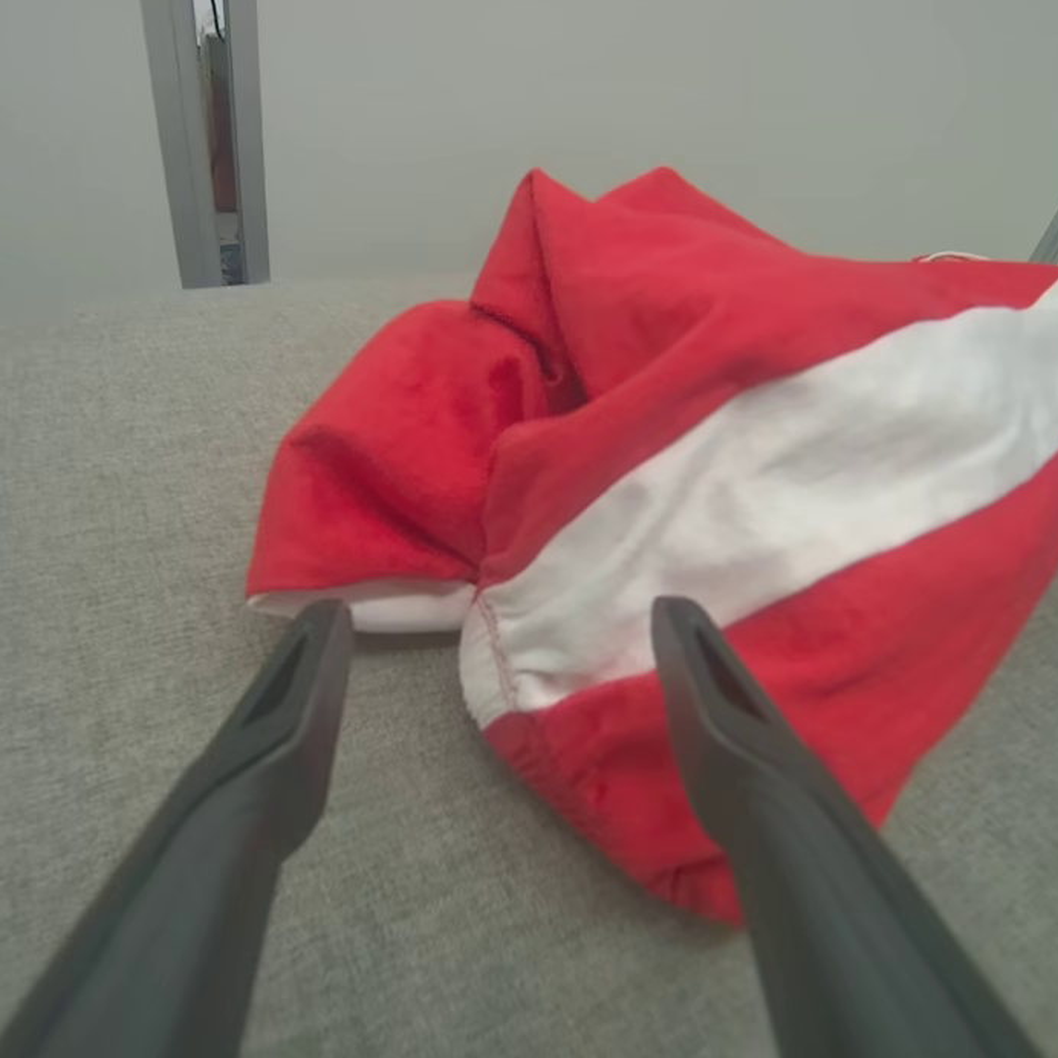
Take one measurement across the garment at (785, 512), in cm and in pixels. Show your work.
True span ≈ 12.9 cm
Opposite edges: (475, 290), (996, 664)
Span in the image = √((996 - 475)² + (664 - 290)²) = 641 px
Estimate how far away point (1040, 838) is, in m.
0.165
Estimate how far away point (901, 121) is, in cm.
76.0
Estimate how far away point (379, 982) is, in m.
0.121
